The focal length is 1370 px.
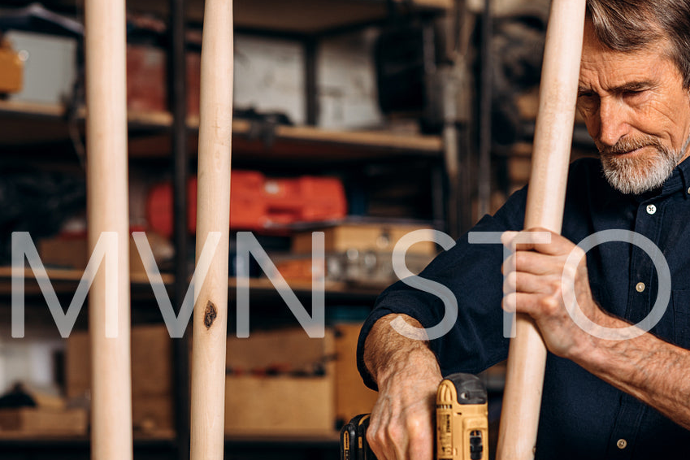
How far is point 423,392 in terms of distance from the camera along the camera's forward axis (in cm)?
157

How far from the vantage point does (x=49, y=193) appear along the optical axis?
12.4 ft

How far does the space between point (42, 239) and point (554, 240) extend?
2.60 metres

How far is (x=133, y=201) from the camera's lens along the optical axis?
13.4 ft

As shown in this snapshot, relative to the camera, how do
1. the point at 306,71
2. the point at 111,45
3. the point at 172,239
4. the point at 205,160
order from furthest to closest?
the point at 306,71 → the point at 172,239 → the point at 205,160 → the point at 111,45

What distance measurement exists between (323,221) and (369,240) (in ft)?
0.47

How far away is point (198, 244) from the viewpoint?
1617mm

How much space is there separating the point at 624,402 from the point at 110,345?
0.76 m

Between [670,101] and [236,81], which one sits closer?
[670,101]

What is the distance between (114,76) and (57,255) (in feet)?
7.91

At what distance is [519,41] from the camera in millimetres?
4223

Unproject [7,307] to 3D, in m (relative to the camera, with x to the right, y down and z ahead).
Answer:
(-0.95, 0.22, 3.88)

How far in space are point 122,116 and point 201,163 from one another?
0.28 meters

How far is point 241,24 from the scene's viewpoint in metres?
4.33

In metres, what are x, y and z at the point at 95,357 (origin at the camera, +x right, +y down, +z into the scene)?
(-0.23, 0.12, 1.29)

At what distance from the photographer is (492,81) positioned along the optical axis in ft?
13.6

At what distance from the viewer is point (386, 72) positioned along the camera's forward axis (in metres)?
4.30

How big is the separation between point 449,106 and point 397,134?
196mm

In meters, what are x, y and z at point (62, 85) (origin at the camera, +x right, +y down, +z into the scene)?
(-0.75, -0.38, 3.68)

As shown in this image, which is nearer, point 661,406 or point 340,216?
point 661,406

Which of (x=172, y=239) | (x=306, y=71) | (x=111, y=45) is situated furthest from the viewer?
(x=306, y=71)

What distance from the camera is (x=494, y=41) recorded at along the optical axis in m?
4.21

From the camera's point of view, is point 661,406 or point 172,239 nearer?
point 661,406
